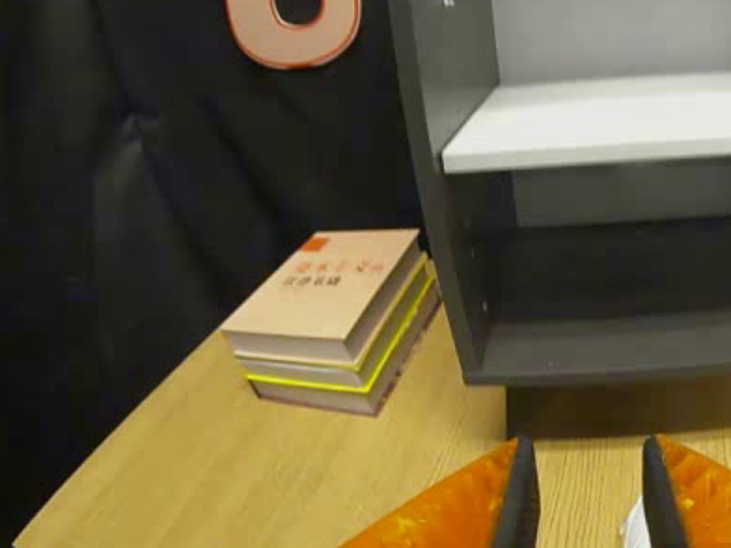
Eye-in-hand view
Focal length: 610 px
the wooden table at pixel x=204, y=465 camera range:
609 millimetres
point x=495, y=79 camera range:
618 millimetres
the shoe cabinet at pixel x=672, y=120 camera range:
389 millimetres
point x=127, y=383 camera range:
1141 millimetres
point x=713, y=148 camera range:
339 millimetres
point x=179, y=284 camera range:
1176 millimetres
